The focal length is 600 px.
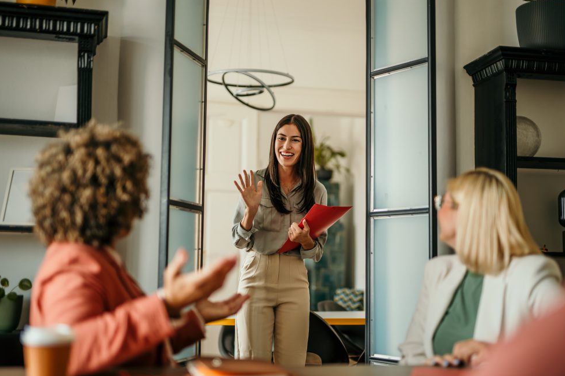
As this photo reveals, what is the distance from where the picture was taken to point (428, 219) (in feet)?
9.66

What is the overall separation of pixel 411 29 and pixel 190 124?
1265mm

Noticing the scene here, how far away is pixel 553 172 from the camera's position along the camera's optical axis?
333 centimetres

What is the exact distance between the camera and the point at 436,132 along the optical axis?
2982mm

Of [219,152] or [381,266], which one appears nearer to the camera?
[381,266]

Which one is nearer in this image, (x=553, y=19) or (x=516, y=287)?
(x=516, y=287)

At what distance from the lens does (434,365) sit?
138 centimetres

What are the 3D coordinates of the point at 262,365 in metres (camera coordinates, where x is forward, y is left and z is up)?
(1.17, 0.04, -0.35)

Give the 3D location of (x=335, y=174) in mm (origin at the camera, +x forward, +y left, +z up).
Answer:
(6841, -608, 155)

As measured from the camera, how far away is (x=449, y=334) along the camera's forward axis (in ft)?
5.16

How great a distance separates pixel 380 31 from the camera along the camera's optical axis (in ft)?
10.8

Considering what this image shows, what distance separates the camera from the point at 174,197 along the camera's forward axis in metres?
2.84

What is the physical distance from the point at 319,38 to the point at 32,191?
5095 millimetres

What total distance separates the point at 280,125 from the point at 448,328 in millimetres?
1519

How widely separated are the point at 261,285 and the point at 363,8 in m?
3.42

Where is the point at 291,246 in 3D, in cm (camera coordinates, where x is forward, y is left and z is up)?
(272, -4, -27)

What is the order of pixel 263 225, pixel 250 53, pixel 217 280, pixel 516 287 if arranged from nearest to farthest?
1. pixel 217 280
2. pixel 516 287
3. pixel 263 225
4. pixel 250 53

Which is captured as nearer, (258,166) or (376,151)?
(376,151)

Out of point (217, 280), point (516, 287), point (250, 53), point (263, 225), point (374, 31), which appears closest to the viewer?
point (217, 280)

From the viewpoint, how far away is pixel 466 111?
10.7 feet

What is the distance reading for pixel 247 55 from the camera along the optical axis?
5.98m

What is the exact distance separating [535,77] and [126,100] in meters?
2.09

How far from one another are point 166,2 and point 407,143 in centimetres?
140
